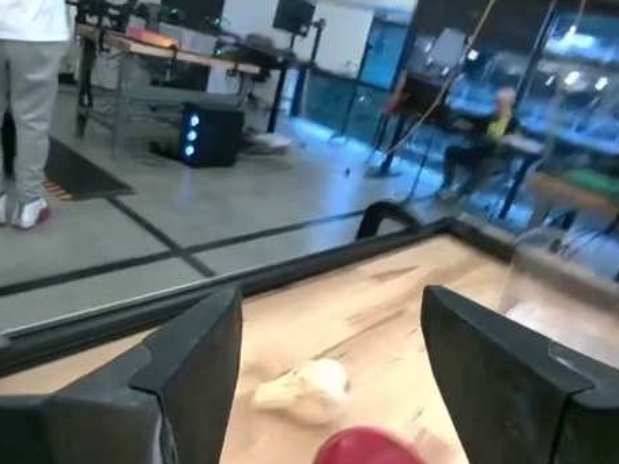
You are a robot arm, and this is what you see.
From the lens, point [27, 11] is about 1.63 metres away.
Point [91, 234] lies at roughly 2.15 metres from the camera.
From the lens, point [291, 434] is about 0.30 metres away.
